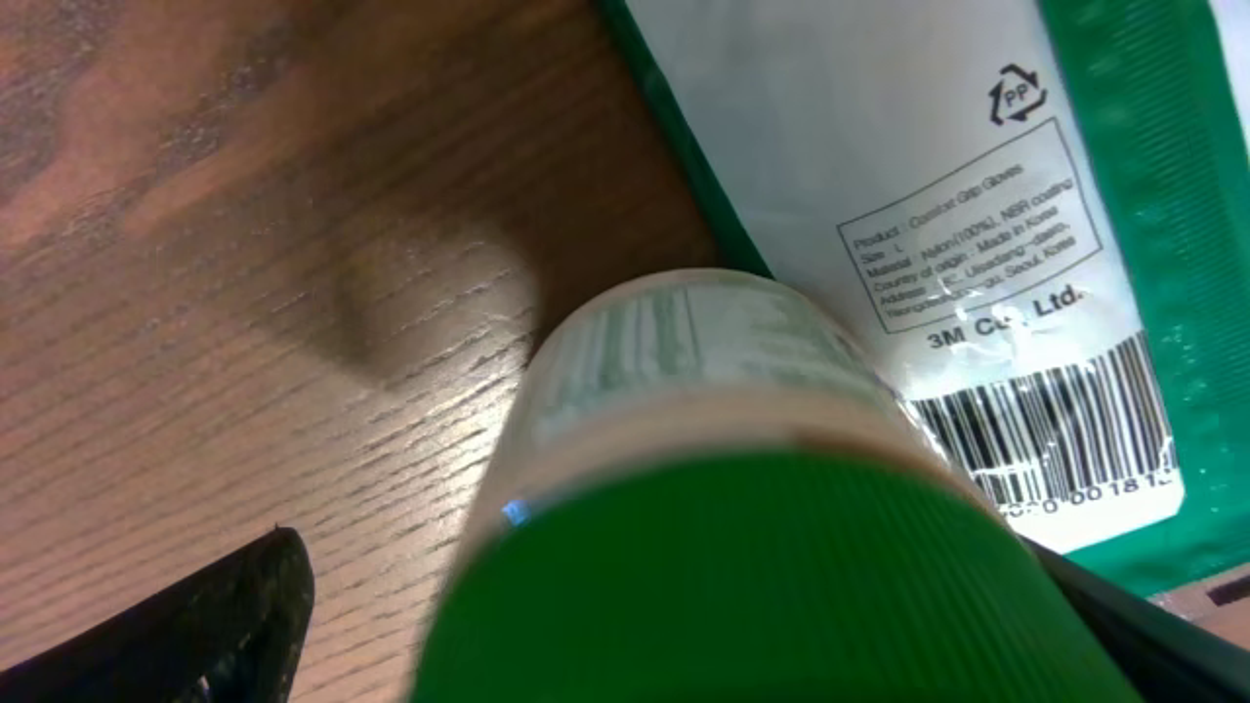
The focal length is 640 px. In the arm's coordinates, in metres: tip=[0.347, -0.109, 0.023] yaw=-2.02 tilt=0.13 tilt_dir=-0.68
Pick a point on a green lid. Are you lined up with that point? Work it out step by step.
Green lid: at (762, 575)
Where the gripper would land: (614, 469)
Offset right in the image ≈ 0.012 m
Offset up in the image ≈ 0.028 m (measured in the arm's xy plane; from this camera angle, the point appears below the landing spot)
Image right, in the arm's axes = (cos(yaw), sin(yaw)) = (cos(-2.02), sin(-2.02)) = (-0.434, -0.901)
Image up, in the arm's axes = (-sin(yaw), cos(yaw)) = (0.901, -0.434)
Move = offset right · image right + offset up · image up = 0.012 · (-0.434, -0.901) + 0.028 · (0.901, -0.434) = (0.020, -0.023) m
Goal = tip + move = (0.347, -0.109) + (0.020, -0.023) = (0.367, -0.132) m
Distance to move = √(0.020² + (-0.023)²) = 0.030 m
Lined up (within 0.02 m)? 0.030 ≥ 0.02, so no
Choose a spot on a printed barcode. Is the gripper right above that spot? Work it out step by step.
Printed barcode: at (1051, 432)
Where the gripper would land: (614, 469)
Offset right in the image ≈ 0.080 m
Offset up in the image ≈ 0.013 m
Image right, in the arm's axes = (cos(yaw), sin(yaw)) = (cos(-2.02), sin(-2.02)) = (-0.434, -0.901)
Image up, in the arm's axes = (-sin(yaw), cos(yaw)) = (0.901, -0.434)
Move = offset right · image right + offset up · image up = 0.080 · (-0.434, -0.901) + 0.013 · (0.901, -0.434) = (-0.023, -0.078) m
Goal = tip + move = (0.347, -0.109) + (-0.023, -0.078) = (0.324, -0.187) m
Distance to move = √((-0.023)² + (-0.078)²) = 0.081 m
Lined up (within 0.02 m)? 0.081 ≥ 0.02, so no
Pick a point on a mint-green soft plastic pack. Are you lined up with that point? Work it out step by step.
Mint-green soft plastic pack: at (965, 157)
Where the gripper would land: (614, 469)
Offset right in the image ≈ 0.055 m
Offset up in the image ≈ 0.061 m
Image right, in the arm's axes = (cos(yaw), sin(yaw)) = (cos(-2.02), sin(-2.02)) = (-0.434, -0.901)
Image up, in the arm's axes = (-sin(yaw), cos(yaw)) = (0.901, -0.434)
Move = offset right · image right + offset up · image up = 0.055 · (-0.434, -0.901) + 0.061 · (0.901, -0.434) = (0.031, -0.076) m
Goal = tip + move = (0.347, -0.109) + (0.031, -0.076) = (0.378, -0.185) m
Distance to move = √(0.031² + (-0.076)²) = 0.082 m
Lined up (within 0.02 m)? 0.082 ≥ 0.02, so no
